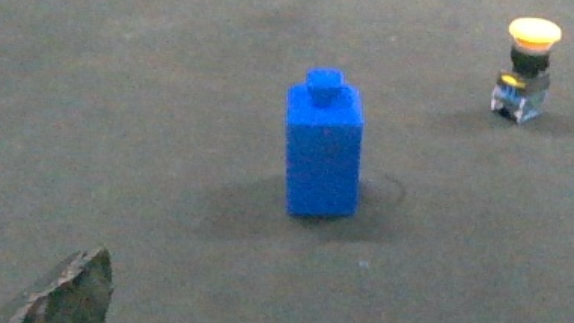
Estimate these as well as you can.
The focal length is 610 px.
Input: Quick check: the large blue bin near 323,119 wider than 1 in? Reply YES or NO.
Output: YES
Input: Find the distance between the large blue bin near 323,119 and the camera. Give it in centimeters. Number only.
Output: 36.5
